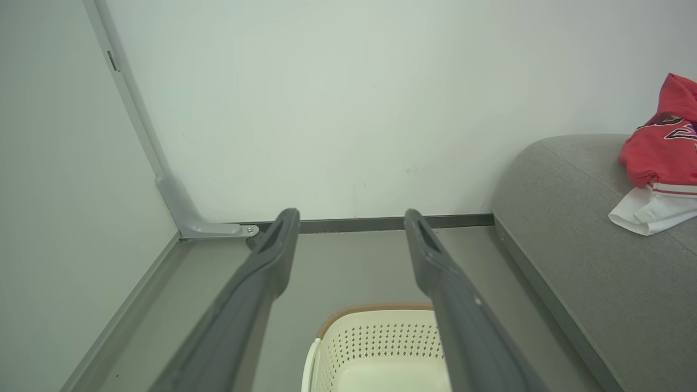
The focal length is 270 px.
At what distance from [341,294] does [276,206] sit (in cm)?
32.1

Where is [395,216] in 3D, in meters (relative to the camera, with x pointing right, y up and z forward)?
(0.140, -0.024, 0.838)

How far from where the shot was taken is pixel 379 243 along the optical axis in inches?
31.58

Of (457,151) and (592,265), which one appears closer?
(592,265)

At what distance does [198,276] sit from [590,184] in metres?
0.90

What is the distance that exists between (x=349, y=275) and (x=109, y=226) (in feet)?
1.77

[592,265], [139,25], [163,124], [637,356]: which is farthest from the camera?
[163,124]

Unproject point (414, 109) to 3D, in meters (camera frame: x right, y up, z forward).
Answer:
(0.154, 0.242, 0.642)

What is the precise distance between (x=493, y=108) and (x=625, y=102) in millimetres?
355

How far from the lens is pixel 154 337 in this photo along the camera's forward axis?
55.8cm

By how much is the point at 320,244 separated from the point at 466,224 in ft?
1.56

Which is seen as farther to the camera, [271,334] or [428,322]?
[271,334]

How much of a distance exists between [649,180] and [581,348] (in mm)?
323

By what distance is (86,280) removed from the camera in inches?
18.37

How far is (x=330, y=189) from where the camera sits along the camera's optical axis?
768 millimetres

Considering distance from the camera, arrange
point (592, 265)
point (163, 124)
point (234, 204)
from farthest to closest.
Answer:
point (234, 204) → point (163, 124) → point (592, 265)

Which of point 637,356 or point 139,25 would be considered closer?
point 637,356

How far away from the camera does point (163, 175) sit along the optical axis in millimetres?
669

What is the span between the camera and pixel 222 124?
2.093ft

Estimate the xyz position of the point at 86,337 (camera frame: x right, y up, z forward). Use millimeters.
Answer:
(-487, -235, 458)

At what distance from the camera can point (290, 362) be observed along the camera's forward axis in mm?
530

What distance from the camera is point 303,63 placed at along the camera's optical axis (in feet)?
1.87

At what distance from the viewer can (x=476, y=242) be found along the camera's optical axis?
2.658 ft
